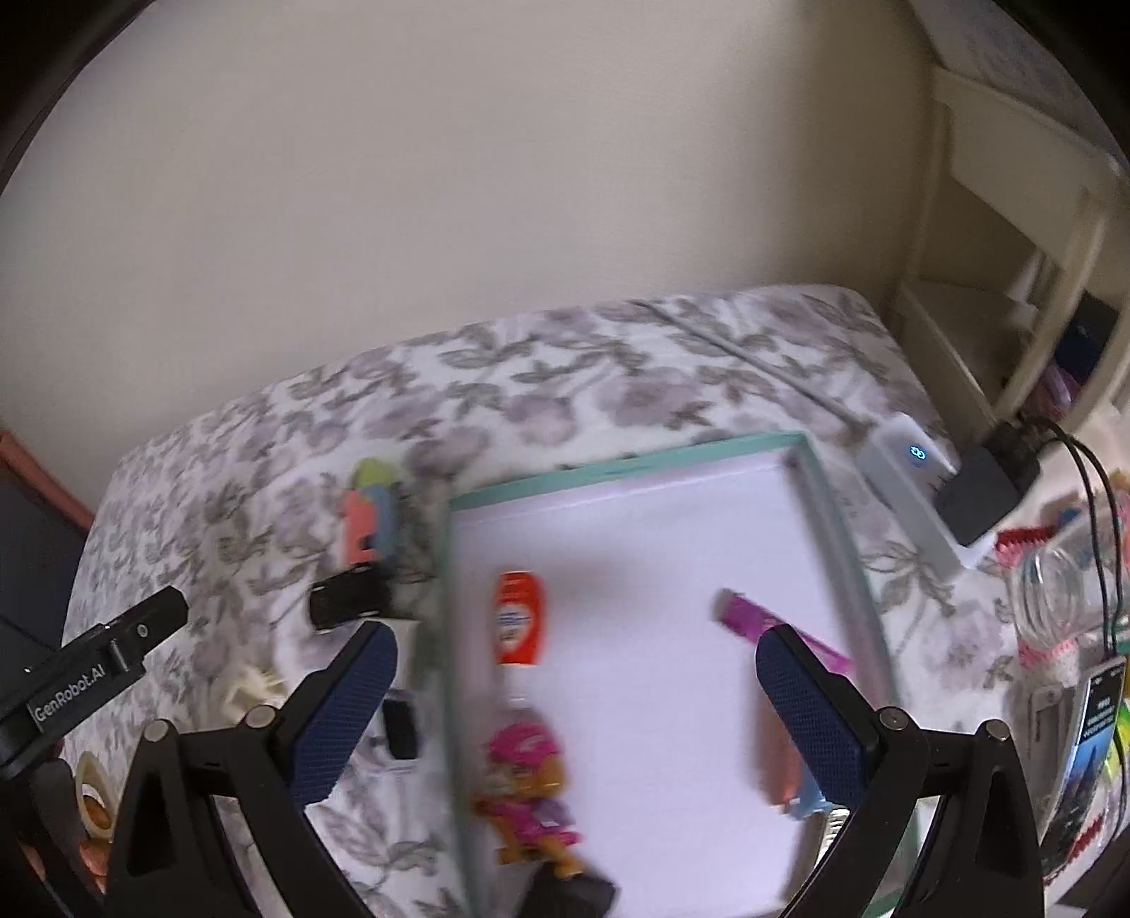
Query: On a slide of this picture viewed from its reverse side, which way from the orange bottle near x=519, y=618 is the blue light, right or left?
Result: left
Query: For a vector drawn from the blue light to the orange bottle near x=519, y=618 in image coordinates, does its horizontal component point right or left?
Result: left
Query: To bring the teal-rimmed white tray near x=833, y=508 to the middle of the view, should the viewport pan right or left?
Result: right
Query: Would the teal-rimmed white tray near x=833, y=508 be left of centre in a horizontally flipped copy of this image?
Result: yes
